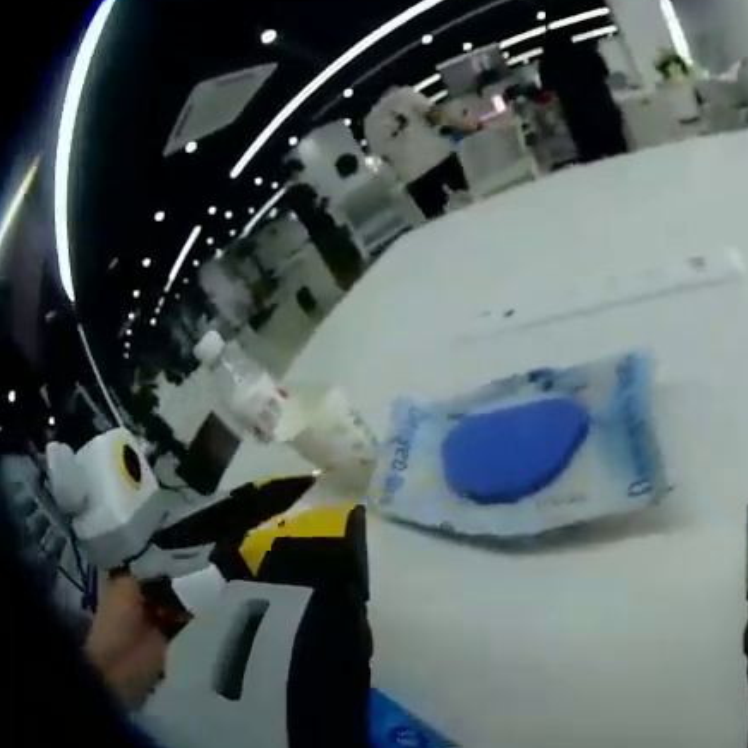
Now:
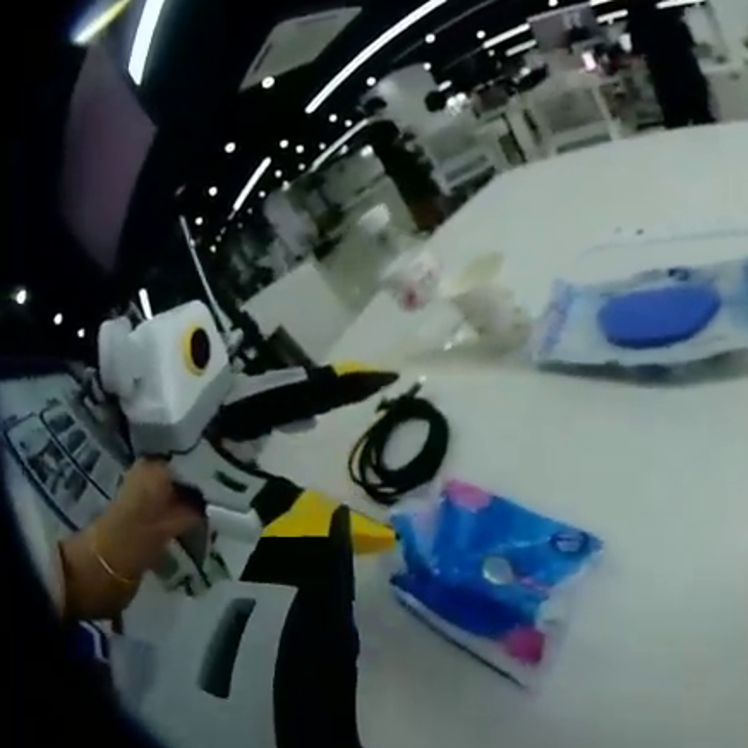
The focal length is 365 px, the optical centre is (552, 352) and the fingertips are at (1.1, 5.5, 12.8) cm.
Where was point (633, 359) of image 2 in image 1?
[473, 523]
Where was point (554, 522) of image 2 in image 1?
[399, 713]
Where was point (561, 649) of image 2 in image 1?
out of view
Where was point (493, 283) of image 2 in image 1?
[320, 420]
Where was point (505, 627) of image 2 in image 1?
out of view
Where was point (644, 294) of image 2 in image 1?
[497, 414]
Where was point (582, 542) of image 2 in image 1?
[420, 741]
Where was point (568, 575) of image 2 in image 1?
out of view
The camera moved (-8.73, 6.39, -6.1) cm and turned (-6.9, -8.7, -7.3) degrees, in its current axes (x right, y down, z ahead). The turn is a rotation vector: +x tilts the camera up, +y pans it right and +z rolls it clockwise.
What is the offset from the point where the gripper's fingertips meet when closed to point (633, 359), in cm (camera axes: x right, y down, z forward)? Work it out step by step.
Match in image 1: (473, 523)
Lens distortion: too large to triangulate
Estimated depth ≈ 26.8 cm
Right of the camera ≈ 6.1 cm
Down from the camera ≈ 0.5 cm
Offset = (right, down, depth) - fingertips = (6.1, 0.5, 26.8) - (1.1, 5.5, 12.8) = (5.0, -5.0, 14.0) cm
Is that point where the fingertips would close? no
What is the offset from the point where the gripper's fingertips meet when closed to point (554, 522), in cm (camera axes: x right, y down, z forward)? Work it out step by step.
Match in image 1: (399, 713)
Lens distortion: too large to triangulate
Estimated depth ≈ 20.0 cm
Right of the camera ≈ 0.2 cm
Down from the camera ≈ 10.1 cm
Offset = (right, down, depth) - fingertips = (0.2, 10.1, 20.0) - (1.1, 5.5, 12.8) = (-0.9, 4.6, 7.2) cm
Is that point where the fingertips would close? no
